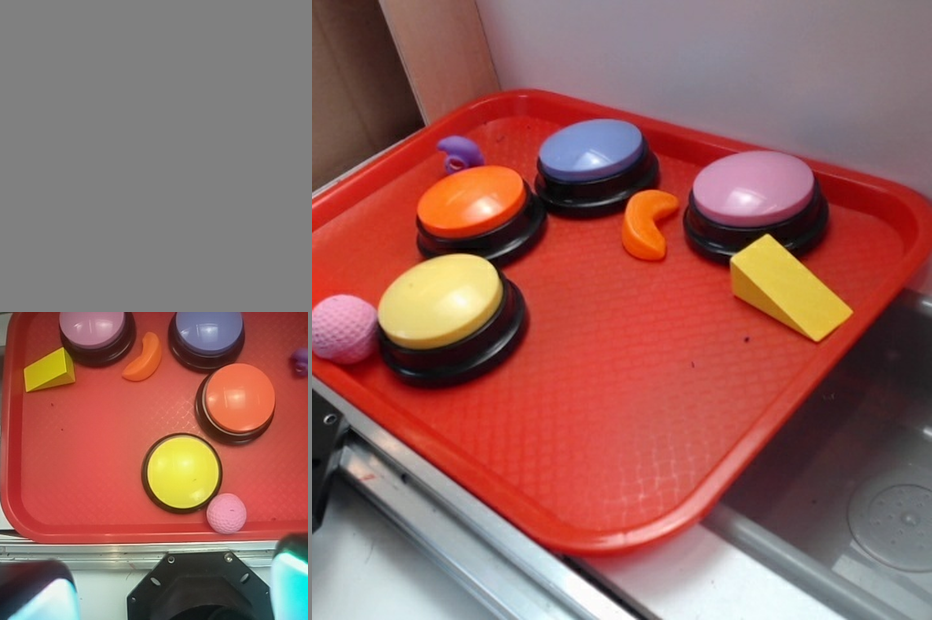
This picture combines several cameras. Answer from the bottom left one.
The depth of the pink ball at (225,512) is 26 cm.
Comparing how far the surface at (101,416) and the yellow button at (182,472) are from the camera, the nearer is the yellow button at (182,472).
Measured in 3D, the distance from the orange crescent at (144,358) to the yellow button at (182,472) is 13 cm.
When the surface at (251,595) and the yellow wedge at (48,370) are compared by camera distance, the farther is the yellow wedge at (48,370).
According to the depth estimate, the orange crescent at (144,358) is 29 cm from the camera.
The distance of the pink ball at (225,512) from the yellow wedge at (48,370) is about 24 cm.
